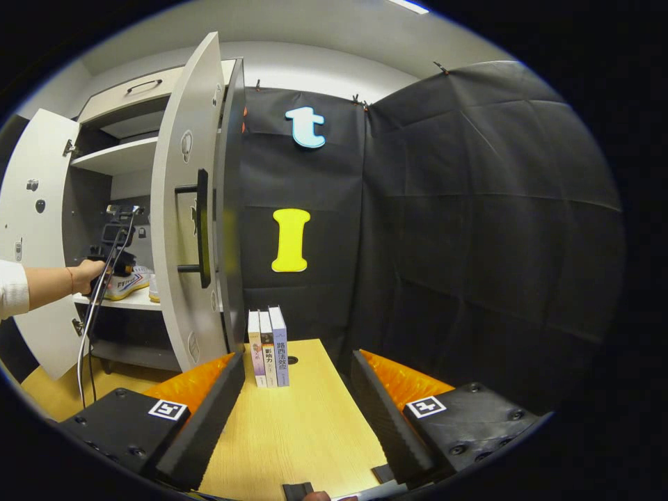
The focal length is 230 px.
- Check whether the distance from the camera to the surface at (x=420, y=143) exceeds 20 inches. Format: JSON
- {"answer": true}
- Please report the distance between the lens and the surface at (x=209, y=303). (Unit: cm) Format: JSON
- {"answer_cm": 36}
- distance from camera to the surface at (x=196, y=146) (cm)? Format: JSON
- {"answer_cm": 26}
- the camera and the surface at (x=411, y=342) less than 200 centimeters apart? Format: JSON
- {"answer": true}
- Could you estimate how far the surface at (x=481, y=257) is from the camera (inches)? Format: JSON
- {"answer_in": 24}
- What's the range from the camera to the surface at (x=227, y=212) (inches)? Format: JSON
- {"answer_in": 18}
